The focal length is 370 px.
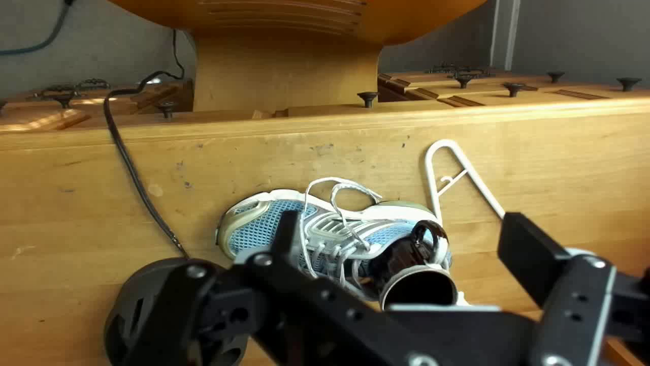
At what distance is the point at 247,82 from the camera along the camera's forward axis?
0.74m

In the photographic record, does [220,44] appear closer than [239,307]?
No

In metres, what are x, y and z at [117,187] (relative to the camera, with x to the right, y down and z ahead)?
(-0.237, 0.003, 0.420)

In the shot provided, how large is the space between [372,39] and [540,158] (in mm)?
365

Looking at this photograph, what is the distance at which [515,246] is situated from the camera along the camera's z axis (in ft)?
0.48

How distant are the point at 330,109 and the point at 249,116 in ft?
0.36

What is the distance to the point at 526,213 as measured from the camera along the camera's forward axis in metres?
0.49

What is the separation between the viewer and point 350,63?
747 mm

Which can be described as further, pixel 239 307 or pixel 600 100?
pixel 600 100

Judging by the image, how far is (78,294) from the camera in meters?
0.46

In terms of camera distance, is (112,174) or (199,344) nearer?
(199,344)

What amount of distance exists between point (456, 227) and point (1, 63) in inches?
49.98

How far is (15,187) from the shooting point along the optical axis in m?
0.41

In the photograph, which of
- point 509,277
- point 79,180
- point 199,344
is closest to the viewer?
point 199,344

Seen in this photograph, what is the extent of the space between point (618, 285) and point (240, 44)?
72.1 centimetres

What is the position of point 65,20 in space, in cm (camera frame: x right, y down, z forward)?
(-72.0, -45.2, 102.3)

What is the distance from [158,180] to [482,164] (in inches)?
15.17

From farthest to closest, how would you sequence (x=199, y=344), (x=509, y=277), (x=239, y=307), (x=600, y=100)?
(x=509, y=277)
(x=600, y=100)
(x=239, y=307)
(x=199, y=344)

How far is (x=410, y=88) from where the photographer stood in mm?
756

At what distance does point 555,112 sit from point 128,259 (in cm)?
54.8

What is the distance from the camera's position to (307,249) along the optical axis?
383 mm

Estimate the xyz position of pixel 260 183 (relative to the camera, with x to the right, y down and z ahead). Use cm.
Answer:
(-7.9, -0.2, 43.7)

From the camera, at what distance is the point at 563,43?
858mm
